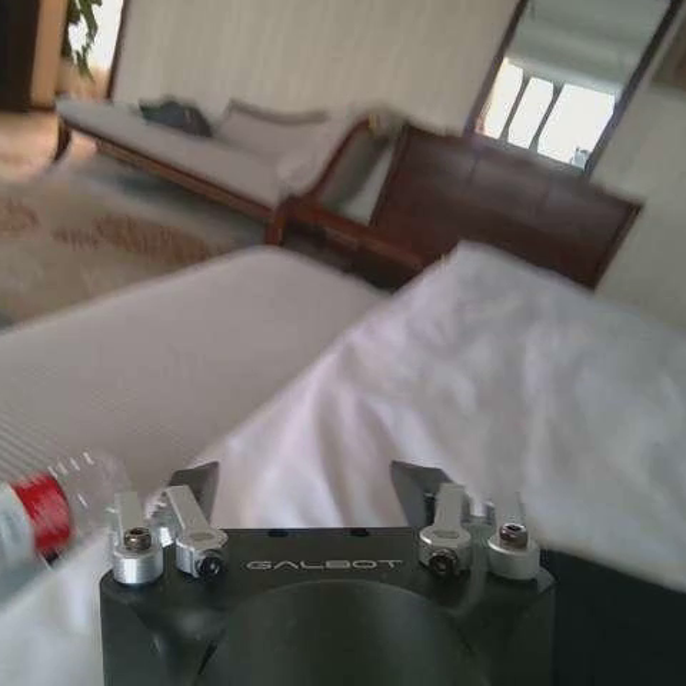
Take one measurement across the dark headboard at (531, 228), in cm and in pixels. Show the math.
Real size ≈ 110.0 cm
Opposite edges: (386, 179), (612, 256)
Apparent size = √((612 − 386)² + (256 − 179)²) = 239 px
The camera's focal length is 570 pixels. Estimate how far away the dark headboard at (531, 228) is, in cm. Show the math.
Depth = focal length × real size / apparent size = 570 × 110.0 / 239 = 262.3 cm
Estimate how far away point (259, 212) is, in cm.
286.9
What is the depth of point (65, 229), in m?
2.382
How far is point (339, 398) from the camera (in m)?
0.502
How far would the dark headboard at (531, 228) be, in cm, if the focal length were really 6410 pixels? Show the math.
Depth = focal length × real size / apparent size = 6410 × 110.0 / 239 = 2950.2 cm
